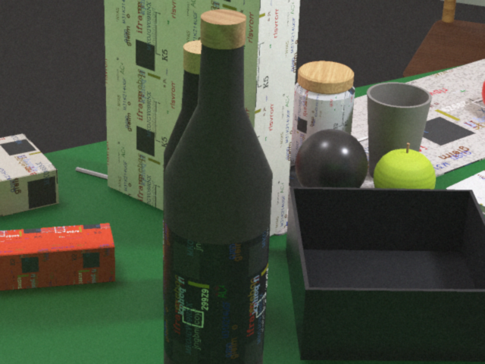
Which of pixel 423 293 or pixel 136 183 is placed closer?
pixel 423 293

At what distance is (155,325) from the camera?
98.3 centimetres

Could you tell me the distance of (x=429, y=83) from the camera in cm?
147.8

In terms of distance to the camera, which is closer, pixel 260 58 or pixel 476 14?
pixel 260 58

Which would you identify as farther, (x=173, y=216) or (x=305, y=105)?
(x=305, y=105)

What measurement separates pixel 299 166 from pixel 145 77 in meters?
0.178

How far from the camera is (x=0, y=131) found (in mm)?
3247

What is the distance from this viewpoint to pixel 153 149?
1134mm

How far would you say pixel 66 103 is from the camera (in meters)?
3.434

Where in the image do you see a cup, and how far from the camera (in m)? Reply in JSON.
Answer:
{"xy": [395, 120], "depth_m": 1.184}

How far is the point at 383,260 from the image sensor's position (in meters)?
1.085

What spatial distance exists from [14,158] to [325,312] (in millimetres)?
397

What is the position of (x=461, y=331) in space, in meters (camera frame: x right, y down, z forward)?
(0.175, 0.119, 0.939)

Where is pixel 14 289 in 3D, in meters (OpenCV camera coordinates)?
(-0.198, 0.093, 1.023)

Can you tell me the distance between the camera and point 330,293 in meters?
0.918

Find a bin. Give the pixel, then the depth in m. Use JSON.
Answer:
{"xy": [387, 257], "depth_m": 1.090}

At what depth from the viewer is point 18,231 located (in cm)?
104.1

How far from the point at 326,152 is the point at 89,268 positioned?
0.266 m

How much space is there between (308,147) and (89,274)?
0.262 meters
